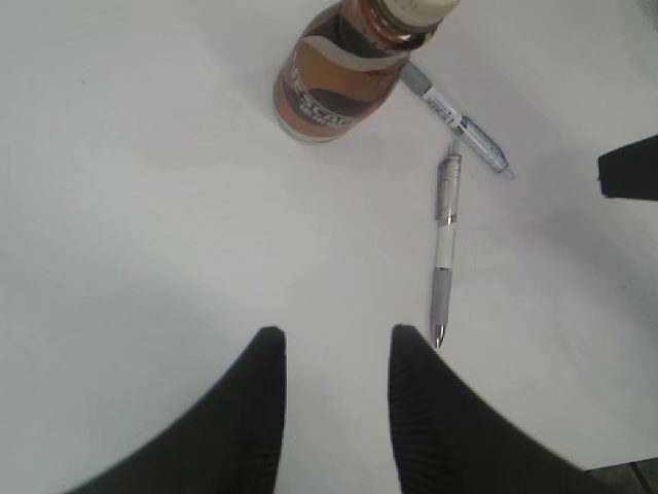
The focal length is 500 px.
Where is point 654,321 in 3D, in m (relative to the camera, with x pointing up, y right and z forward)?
(-0.077, 0.274, 0.430)

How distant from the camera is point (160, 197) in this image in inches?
12.13

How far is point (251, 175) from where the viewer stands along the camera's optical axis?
32.7cm

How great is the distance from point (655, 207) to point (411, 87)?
247mm

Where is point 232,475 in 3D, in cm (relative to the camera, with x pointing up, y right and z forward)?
(-3.1, -1.2, 6.4)

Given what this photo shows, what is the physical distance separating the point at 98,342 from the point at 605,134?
0.415m

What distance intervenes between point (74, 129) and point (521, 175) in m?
0.316

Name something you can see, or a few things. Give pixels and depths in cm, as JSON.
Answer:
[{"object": "grey-grip pen", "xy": [444, 242], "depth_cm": 37.0}]

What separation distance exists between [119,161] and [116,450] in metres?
0.166

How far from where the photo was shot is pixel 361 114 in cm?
27.8

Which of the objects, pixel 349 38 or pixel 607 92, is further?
pixel 607 92

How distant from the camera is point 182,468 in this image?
0.217 ft

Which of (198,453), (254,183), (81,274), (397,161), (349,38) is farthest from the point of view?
(397,161)

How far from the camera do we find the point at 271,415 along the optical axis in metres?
0.098

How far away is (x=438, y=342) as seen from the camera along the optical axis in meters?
0.360

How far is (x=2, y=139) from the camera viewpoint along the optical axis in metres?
0.284

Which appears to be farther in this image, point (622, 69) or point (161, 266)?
point (622, 69)

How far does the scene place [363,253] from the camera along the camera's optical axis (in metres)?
0.349
